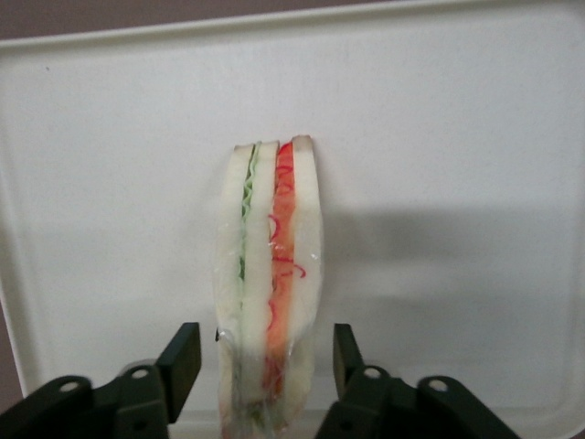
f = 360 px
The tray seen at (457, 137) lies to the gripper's right.
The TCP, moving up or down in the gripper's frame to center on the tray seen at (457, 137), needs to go 0.09 m up.
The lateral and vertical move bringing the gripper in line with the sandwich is 0.00 m to the right and 0.03 m up.
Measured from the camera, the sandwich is 0.15 m away.
